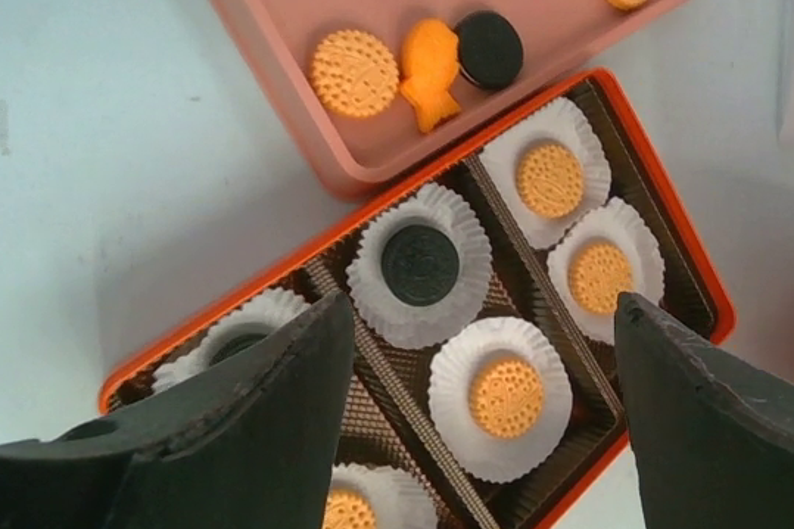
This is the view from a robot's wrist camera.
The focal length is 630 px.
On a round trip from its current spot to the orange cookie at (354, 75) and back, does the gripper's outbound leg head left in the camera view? Yes
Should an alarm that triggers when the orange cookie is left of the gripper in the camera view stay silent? No
